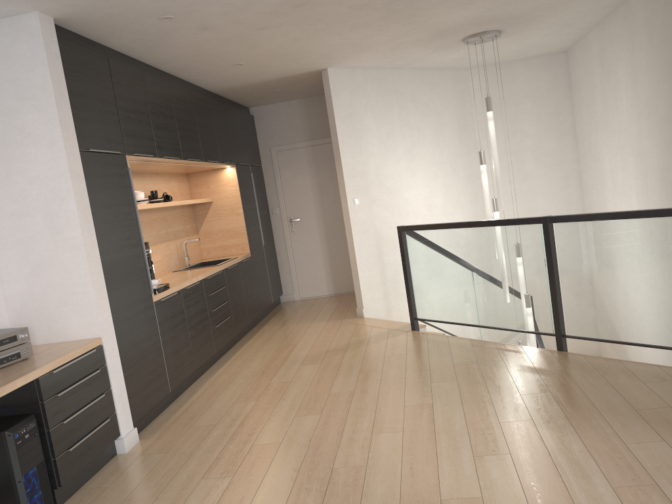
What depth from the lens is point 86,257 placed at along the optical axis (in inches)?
139

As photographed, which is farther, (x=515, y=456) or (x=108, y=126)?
(x=108, y=126)

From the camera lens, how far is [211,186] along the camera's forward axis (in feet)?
22.4

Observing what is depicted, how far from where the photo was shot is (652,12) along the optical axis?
474 centimetres

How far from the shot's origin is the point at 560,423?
3.12 m

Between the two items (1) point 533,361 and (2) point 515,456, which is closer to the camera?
(2) point 515,456

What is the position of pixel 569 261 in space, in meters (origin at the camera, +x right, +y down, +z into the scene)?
(1.66, 0.07, 4.12)

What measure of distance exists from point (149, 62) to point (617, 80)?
173 inches

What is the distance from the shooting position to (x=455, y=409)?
3.52 metres

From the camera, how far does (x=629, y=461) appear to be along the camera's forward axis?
2.64 metres

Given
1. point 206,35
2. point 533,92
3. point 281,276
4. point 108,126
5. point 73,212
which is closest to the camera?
point 73,212

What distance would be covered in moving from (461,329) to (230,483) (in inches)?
136

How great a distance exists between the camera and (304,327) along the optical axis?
6.35 metres

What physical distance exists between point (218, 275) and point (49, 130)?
2.52 metres

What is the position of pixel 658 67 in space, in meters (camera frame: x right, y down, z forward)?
(2.64, -1.51, 4.77)

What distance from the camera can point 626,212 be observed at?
3.72 meters

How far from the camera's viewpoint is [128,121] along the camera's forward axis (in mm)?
4294

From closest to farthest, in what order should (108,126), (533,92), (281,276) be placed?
(108,126)
(533,92)
(281,276)

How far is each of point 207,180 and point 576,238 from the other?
429 centimetres

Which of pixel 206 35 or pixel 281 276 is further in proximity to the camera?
pixel 281 276

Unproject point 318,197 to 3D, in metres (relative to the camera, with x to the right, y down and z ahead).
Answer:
(-0.24, -0.74, 7.91)

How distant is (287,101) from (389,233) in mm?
2507

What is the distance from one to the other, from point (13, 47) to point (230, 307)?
3.18m
